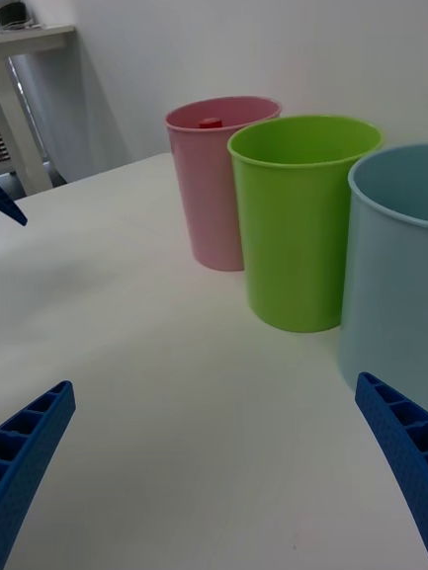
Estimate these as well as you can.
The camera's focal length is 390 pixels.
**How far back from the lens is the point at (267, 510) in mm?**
331

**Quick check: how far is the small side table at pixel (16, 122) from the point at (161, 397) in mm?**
1482

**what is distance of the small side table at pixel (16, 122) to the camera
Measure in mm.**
1489

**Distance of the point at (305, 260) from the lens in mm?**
419

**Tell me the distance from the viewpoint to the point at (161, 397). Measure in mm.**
434

